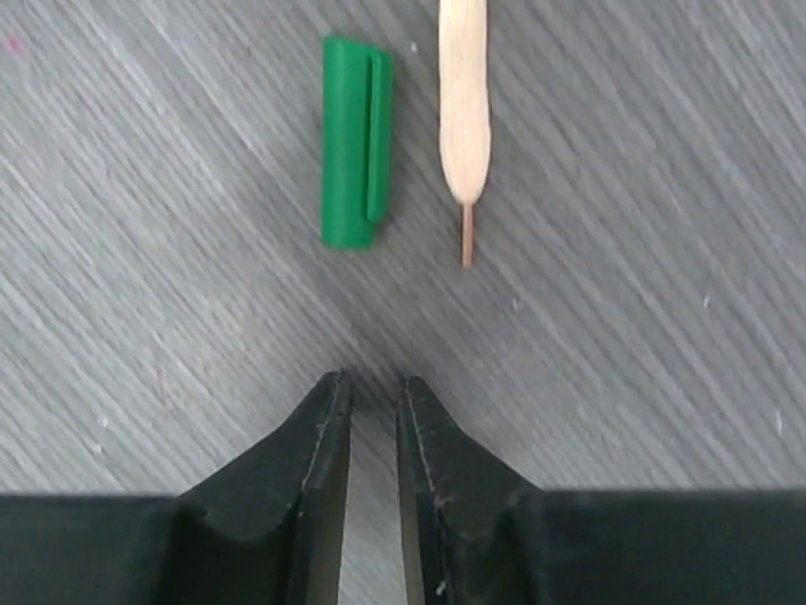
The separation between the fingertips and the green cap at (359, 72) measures 7 centimetres.
